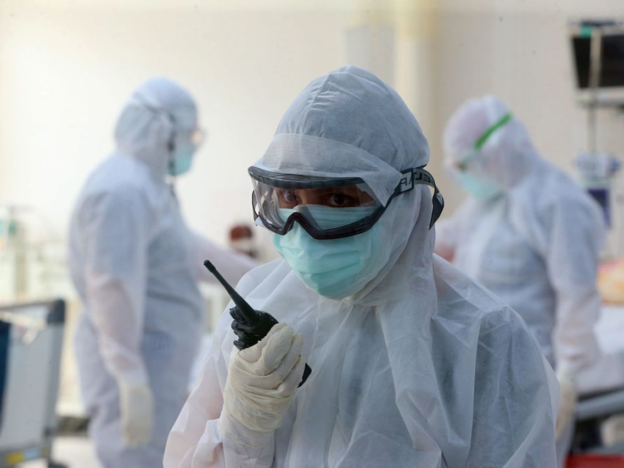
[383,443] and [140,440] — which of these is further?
[140,440]

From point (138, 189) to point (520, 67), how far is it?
1159 millimetres

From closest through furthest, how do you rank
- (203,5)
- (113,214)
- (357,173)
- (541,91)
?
(357,173) → (203,5) → (113,214) → (541,91)

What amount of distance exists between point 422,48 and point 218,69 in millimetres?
1215

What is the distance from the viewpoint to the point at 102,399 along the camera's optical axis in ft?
14.5

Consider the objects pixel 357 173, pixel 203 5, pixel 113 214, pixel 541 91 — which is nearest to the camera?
pixel 357 173

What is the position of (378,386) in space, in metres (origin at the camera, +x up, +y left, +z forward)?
(-0.20, -0.09, 1.96)

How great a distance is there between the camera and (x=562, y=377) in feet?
15.9

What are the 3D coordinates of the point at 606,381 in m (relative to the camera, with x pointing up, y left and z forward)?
(-0.59, -1.17, 5.84)

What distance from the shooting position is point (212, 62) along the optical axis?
376 cm

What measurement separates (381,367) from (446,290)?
175 mm

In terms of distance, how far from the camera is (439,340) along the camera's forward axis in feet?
6.55

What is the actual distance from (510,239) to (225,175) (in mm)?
971

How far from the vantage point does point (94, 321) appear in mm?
4255

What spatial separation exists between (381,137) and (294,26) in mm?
1446

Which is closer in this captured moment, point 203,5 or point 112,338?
point 203,5

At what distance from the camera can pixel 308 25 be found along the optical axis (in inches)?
136

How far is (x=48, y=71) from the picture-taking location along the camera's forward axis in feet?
12.4

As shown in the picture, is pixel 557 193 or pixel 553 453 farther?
pixel 557 193

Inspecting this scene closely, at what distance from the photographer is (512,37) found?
3.88m

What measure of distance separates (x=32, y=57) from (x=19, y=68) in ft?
0.24

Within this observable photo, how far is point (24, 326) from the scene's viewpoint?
4.46 m

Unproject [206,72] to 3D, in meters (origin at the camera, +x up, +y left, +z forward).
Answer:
(0.45, 0.29, 4.07)
